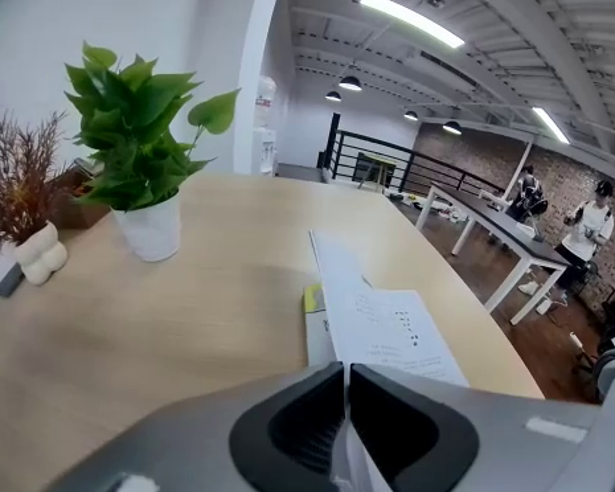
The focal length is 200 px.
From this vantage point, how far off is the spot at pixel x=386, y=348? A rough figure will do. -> 20 cm.
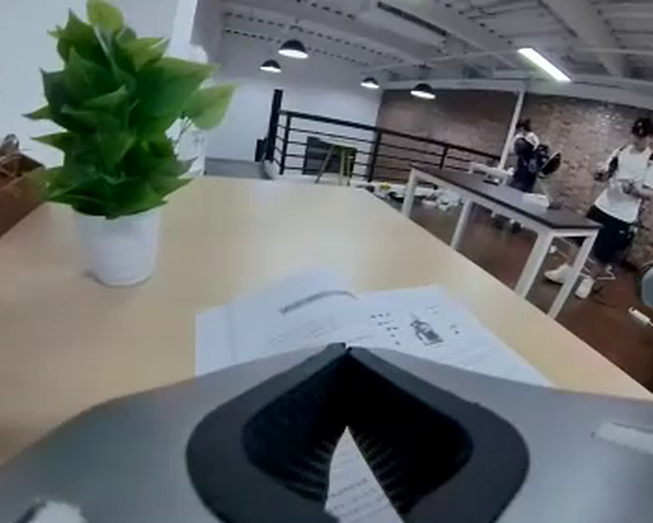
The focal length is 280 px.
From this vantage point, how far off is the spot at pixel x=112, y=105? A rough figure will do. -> 18 cm.
